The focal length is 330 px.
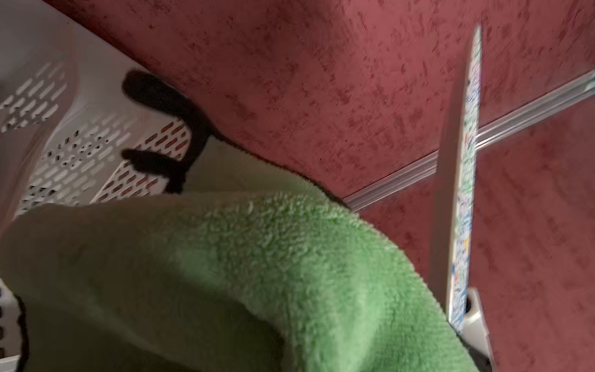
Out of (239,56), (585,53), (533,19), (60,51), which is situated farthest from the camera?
(585,53)

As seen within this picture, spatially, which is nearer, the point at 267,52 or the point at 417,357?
the point at 417,357

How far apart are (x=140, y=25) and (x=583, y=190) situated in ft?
2.749

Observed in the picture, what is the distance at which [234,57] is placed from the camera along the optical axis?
447mm

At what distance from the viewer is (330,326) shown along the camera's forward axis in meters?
0.075

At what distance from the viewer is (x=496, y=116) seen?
0.751m

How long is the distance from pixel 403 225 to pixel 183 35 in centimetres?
63.2

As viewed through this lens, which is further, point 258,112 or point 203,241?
point 258,112

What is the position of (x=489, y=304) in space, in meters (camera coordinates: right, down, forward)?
(0.405, 0.236, 0.686)

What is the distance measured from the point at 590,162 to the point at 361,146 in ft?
1.576

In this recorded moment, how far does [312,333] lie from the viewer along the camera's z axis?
0.244 ft

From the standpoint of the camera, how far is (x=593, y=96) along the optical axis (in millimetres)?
720

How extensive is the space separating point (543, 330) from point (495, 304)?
9.0cm

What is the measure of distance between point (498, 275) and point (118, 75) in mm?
764

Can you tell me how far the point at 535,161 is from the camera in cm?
73.2

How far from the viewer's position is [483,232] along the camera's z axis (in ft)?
2.411

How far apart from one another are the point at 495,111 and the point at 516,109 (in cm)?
5.9

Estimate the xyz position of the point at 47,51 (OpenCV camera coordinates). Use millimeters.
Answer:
(-244, -122, 341)

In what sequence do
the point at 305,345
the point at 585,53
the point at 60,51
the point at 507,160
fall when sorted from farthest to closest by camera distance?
the point at 507,160, the point at 585,53, the point at 60,51, the point at 305,345

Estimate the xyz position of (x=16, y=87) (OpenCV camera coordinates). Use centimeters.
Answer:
(-27.9, -9.1, 34.7)

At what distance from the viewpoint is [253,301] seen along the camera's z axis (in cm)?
7.8

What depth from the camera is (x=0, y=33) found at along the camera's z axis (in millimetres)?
323

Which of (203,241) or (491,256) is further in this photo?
(491,256)
